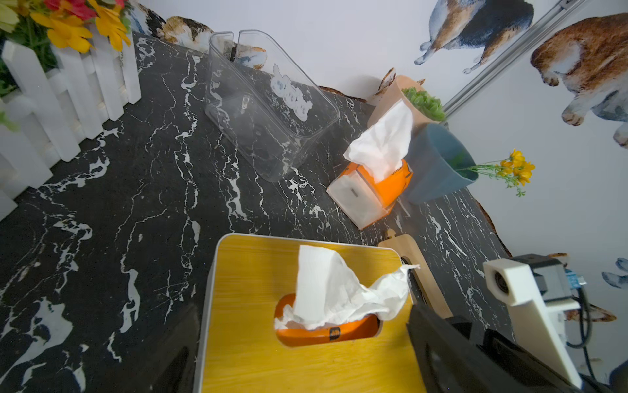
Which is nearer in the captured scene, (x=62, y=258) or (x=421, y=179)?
(x=62, y=258)

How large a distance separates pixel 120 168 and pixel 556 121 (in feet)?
3.018

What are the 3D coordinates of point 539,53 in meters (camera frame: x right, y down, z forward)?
(0.625, -0.349, 0.588)

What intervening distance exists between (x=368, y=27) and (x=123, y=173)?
20.98 inches

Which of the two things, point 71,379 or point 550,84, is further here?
point 550,84

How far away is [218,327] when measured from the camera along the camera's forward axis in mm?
155

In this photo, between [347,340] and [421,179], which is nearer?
[347,340]

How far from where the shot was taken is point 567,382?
0.172 m

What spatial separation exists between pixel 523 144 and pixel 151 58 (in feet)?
2.951

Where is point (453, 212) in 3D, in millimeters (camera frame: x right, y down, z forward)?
(381, 48, 569)

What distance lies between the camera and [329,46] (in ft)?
1.662

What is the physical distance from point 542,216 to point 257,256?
76.4cm

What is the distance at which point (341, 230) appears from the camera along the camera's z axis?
1.206 ft

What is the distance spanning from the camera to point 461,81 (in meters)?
0.692

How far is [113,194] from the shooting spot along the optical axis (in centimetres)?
24.3

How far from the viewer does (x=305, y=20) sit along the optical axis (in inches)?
17.69

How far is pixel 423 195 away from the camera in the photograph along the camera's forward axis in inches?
18.09

